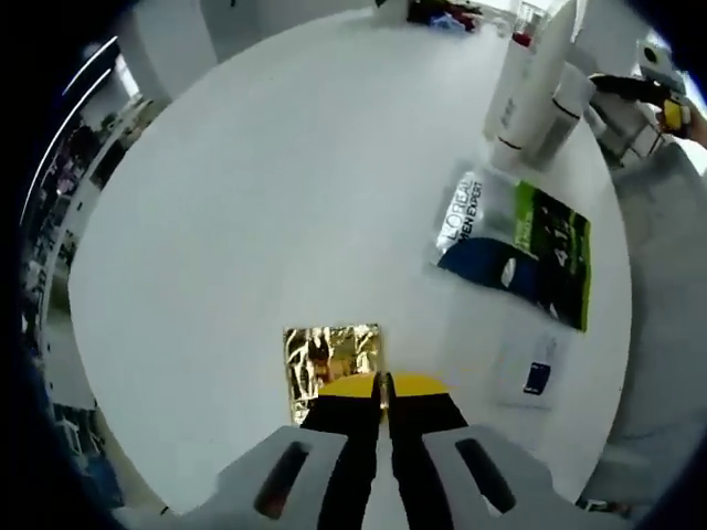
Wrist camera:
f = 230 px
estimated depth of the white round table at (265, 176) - 19.6 cm
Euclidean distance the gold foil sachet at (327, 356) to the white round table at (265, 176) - 17.4 cm
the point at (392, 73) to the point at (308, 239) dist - 30.8 cm
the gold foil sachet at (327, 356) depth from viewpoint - 14.0 cm
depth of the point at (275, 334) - 14.8 cm
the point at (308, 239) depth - 17.0 cm
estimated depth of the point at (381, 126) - 21.1 cm
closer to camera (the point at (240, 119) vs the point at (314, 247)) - the point at (314, 247)
